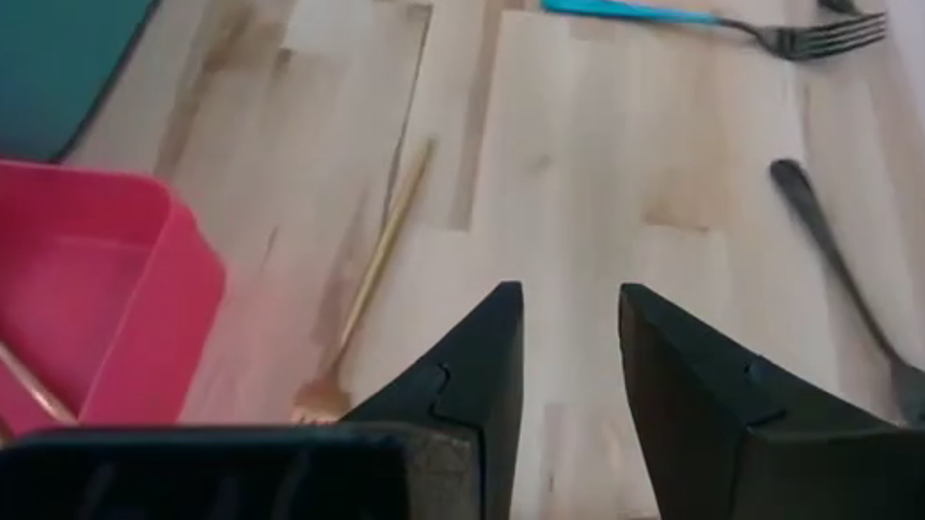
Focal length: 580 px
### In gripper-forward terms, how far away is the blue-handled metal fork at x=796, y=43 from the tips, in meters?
About 0.27 meters.

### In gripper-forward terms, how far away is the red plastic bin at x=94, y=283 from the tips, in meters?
About 0.15 meters.

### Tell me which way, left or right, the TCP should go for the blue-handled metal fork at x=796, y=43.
Right.

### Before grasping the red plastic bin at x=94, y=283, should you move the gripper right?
No.

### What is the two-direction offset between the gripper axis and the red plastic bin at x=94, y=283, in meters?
Left 0.22 meters, down 0.08 meters.

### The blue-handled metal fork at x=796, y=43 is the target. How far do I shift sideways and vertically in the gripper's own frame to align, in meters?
Right 0.16 meters, up 0.03 meters.

